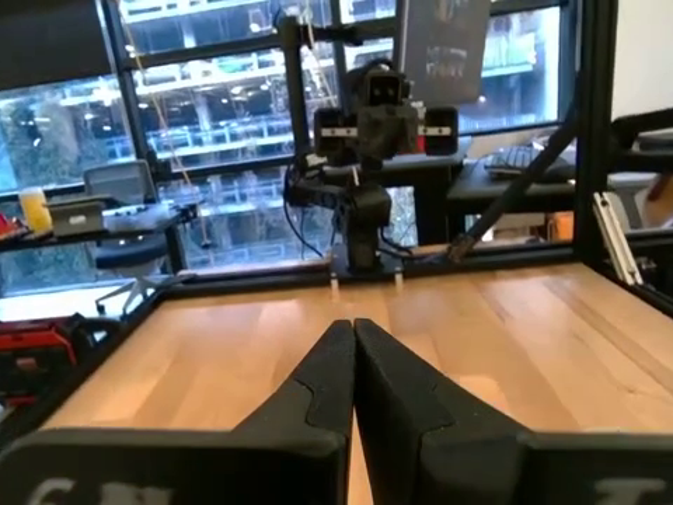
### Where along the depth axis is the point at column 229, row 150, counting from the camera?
Around 342.4 centimetres.

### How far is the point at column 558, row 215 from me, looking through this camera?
Around 110.4 centimetres.

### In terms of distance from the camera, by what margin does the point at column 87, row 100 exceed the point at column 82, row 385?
Around 272.8 centimetres.

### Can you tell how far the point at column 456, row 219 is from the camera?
Around 115.2 centimetres.

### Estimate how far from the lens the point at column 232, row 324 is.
Around 66.8 centimetres.

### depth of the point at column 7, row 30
Around 309.5 centimetres.

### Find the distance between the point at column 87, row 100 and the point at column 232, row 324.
Around 334.6 centimetres.

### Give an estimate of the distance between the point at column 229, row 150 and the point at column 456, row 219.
Around 262.6 centimetres.

